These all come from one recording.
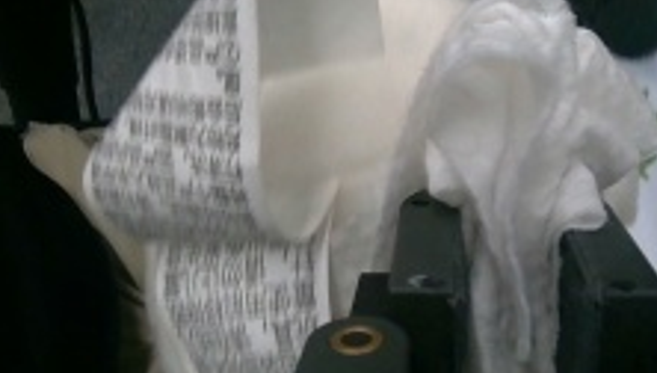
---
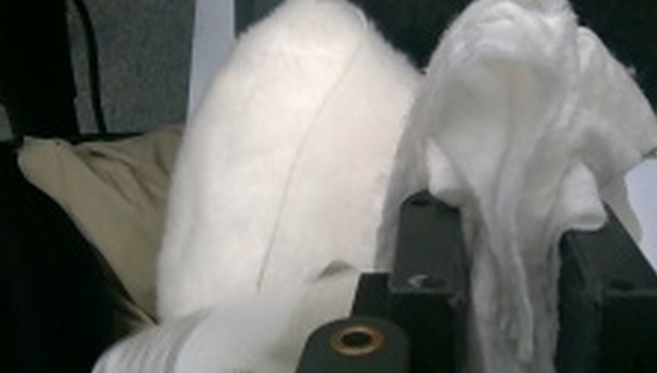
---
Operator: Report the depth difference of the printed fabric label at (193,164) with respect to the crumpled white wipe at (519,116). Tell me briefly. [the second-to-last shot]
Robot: Approximately 1.1 in.
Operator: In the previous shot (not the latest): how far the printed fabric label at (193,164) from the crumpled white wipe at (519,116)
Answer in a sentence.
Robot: It comes to 2.1 in.
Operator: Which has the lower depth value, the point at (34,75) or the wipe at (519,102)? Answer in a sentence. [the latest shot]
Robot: The wipe at (519,102) is in front.
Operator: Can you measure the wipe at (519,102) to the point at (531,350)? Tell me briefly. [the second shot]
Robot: Straight line: 1.3 in.
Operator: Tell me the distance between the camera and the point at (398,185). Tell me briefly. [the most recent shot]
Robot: 3.8 in or so.
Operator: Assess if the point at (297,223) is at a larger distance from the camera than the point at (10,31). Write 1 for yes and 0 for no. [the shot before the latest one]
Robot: 0
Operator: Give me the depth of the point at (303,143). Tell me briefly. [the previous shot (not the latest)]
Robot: Roughly 4.1 in.
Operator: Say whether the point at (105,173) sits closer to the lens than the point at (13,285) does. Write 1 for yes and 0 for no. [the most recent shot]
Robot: 0
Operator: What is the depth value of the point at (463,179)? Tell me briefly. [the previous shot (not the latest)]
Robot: Maybe 3.5 in.
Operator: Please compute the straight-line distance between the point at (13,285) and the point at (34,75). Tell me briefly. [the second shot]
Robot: Close to 12.0 in.
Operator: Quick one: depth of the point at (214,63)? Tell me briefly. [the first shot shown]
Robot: Around 4.1 in.
